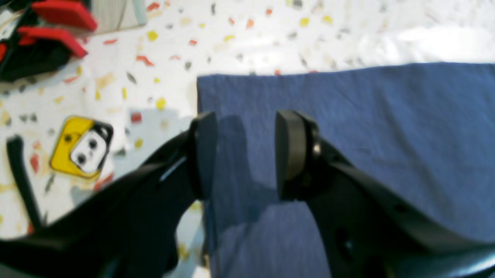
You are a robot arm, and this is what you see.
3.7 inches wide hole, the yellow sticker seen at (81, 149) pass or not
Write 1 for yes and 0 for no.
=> 1
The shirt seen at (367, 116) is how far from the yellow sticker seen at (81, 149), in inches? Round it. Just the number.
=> 11
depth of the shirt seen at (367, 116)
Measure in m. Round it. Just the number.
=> 0.21
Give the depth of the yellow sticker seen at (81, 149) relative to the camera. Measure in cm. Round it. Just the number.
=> 19
